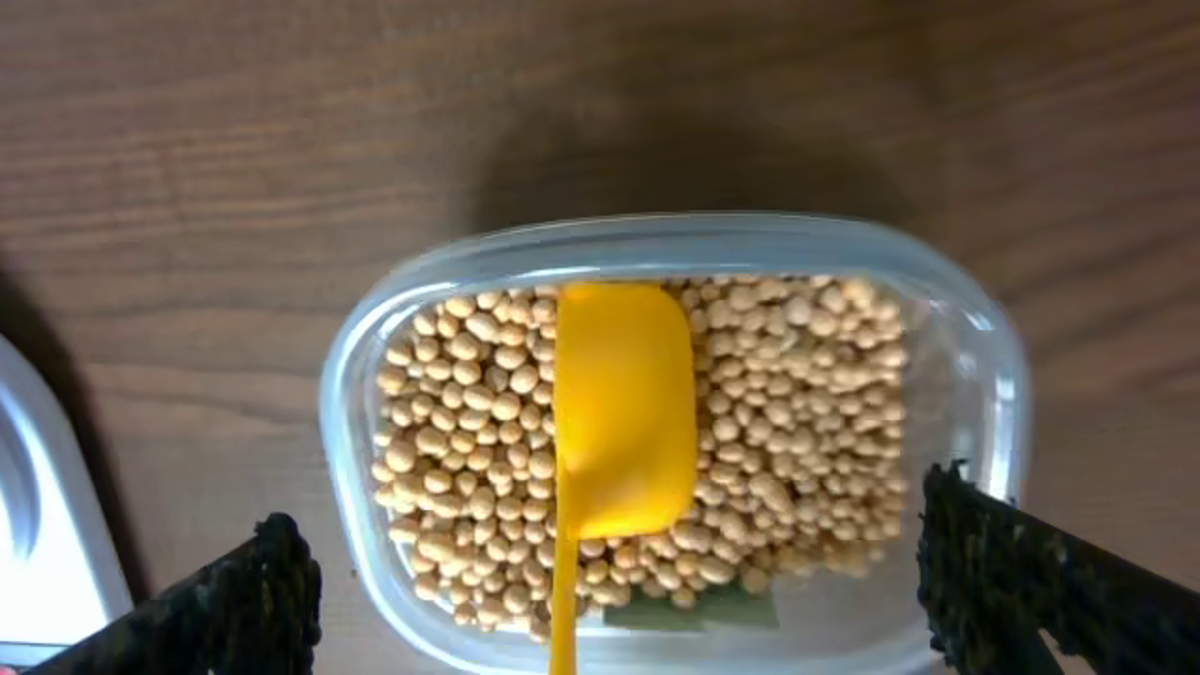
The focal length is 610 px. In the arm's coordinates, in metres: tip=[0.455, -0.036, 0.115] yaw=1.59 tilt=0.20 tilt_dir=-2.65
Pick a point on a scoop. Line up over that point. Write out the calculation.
Scoop: at (623, 432)
Spot straight below the gripper: (611, 446)
Offset right in the picture ≈ 0.002 m
Offset up in the picture ≈ 0.002 m
Picture right, in the arm's axes = (cos(yaw), sin(yaw)) = (cos(1.59), sin(1.59)) = (-0.019, 1.000)
Picture up, in the arm's axes = (-sin(yaw), cos(yaw)) = (-1.000, -0.019)
Move = offset right × picture right + offset up × picture up = 0.002 × (-0.019, 1.000) + 0.002 × (-1.000, -0.019) = (-0.002, 0.002) m
Target = tip + move = (0.455, -0.036) + (-0.002, 0.002) = (0.453, -0.034) m
Length of the move = √((-0.002)² + 0.002²) = 0.003 m
Lined up to begin with (within 0.02 m)? 0.003 < 0.02, so yes
